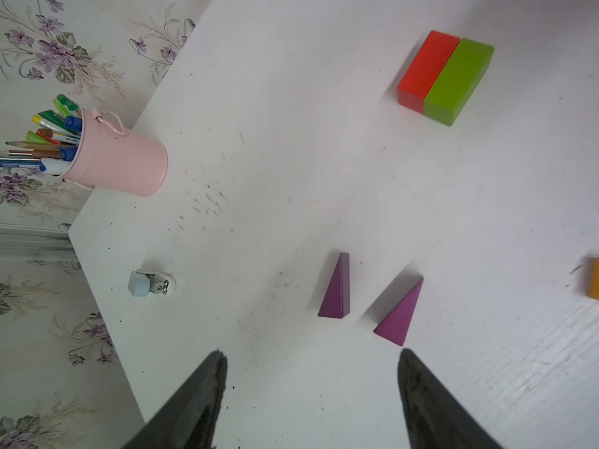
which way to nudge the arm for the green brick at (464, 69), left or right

right

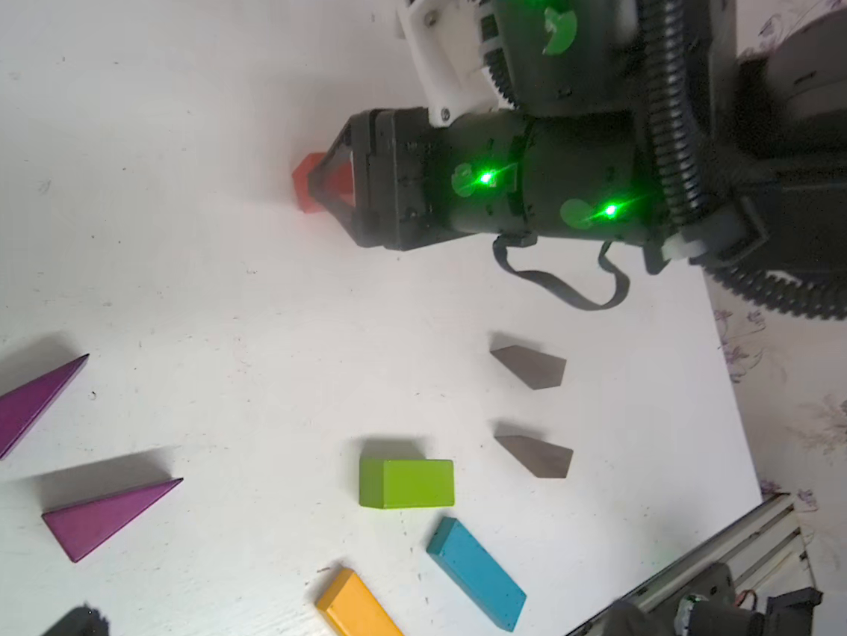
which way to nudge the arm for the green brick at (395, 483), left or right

right

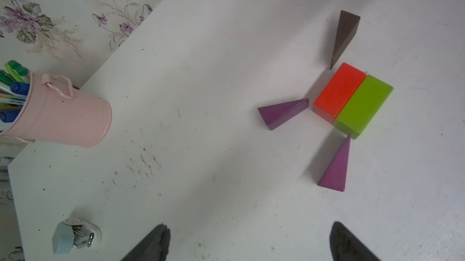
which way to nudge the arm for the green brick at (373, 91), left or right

right

